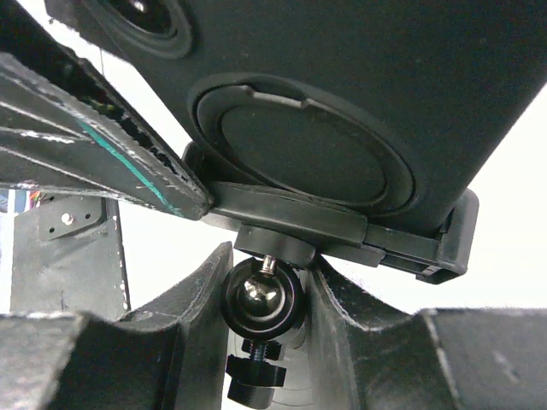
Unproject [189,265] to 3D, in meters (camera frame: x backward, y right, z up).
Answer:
(-0.309, -0.076, -0.055)

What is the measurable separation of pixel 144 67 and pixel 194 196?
1.48 inches

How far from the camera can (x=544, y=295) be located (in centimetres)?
24.7

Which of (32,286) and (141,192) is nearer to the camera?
(141,192)

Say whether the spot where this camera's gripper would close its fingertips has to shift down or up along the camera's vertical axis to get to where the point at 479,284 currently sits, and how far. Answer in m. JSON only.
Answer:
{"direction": "down", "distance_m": 0.041}

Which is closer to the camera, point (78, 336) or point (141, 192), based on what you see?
point (78, 336)

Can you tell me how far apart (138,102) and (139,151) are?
0.38 meters

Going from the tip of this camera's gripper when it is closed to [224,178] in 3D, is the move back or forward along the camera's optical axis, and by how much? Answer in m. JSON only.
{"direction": "back", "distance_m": 0.030}

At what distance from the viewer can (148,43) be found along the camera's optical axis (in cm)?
7.6

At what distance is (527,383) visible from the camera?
1.19 inches

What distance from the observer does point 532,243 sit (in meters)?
0.26

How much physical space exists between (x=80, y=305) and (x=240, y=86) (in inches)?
12.16

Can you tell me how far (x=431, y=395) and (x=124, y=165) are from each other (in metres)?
0.08

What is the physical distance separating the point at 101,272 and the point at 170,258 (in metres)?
0.07

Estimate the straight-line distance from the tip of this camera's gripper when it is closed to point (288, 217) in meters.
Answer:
0.04

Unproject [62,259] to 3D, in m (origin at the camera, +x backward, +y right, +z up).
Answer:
(-0.332, -0.209, -0.053)

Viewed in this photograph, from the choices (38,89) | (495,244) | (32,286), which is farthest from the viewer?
(32,286)

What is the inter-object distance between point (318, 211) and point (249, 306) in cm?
4.2

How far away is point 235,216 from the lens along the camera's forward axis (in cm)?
11.4

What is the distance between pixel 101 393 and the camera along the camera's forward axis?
0.098ft

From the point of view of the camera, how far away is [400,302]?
26.2 cm

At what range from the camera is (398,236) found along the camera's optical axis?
105 mm

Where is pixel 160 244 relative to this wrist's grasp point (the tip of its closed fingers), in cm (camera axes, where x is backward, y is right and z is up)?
(-17.4, -10.6, -1.7)

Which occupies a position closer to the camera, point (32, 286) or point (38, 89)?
point (38, 89)

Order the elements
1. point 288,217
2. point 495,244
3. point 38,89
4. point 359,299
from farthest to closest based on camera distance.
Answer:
point 495,244
point 288,217
point 359,299
point 38,89

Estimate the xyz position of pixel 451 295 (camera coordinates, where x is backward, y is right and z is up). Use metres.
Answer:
(-0.258, 0.140, -0.070)

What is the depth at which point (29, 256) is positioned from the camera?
33.9cm
